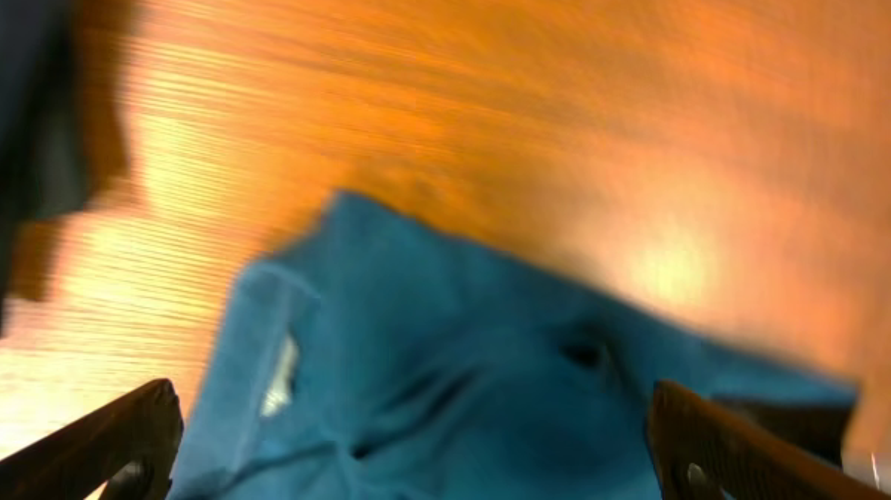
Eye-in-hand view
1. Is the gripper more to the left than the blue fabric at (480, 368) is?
Yes.
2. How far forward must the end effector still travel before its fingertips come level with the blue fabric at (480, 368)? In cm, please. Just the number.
13.9
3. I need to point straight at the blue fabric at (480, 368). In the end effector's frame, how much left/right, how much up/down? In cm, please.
right by 3.6, down by 11.5
